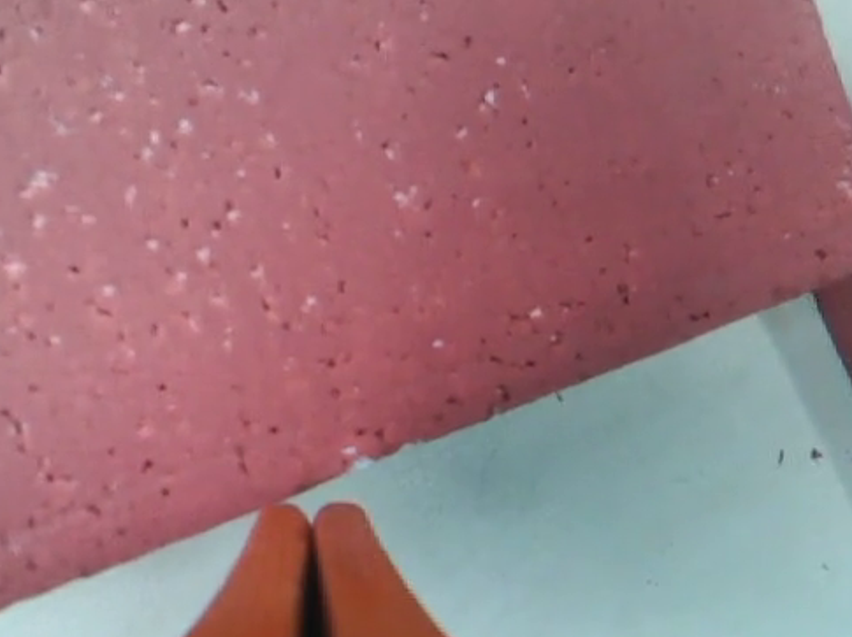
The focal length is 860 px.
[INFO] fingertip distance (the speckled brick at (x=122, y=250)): 51 mm
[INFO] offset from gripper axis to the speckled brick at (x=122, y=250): left 25 mm, up 43 mm
